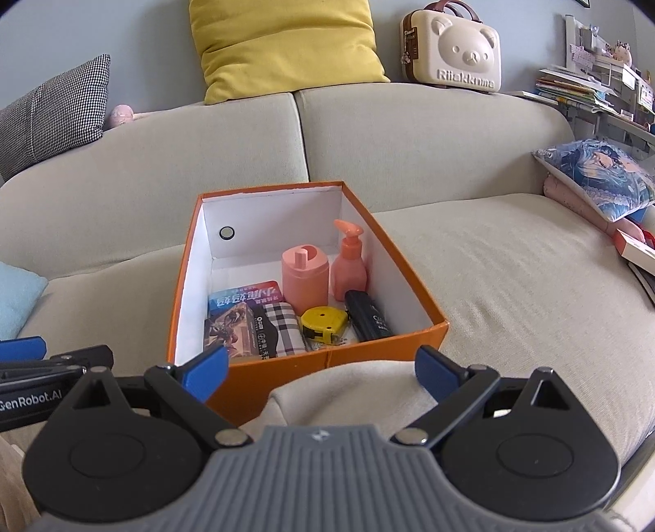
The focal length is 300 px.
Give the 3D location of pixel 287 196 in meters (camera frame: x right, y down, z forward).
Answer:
(-0.065, -0.127, 0.417)

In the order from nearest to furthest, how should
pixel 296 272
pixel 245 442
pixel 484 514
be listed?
1. pixel 484 514
2. pixel 245 442
3. pixel 296 272

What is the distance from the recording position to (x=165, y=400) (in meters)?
0.067

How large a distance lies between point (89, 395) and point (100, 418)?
22 mm

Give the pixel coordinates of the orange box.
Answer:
[286,368]

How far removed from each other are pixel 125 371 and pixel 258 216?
0.282 metres

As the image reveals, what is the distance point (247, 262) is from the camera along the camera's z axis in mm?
438

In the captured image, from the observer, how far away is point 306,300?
0.336 metres

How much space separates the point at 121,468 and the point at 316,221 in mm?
425

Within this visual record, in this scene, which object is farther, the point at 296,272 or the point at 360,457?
the point at 296,272

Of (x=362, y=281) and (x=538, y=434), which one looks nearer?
(x=538, y=434)

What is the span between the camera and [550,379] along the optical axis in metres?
0.074

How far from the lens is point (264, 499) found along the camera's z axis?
0.132 feet

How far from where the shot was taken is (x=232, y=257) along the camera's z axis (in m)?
0.448

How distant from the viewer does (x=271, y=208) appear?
422 millimetres

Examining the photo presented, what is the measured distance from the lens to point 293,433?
0.059 meters

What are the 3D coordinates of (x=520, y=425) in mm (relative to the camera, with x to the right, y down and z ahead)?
(44, 33, 56)

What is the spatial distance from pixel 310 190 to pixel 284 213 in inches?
1.97
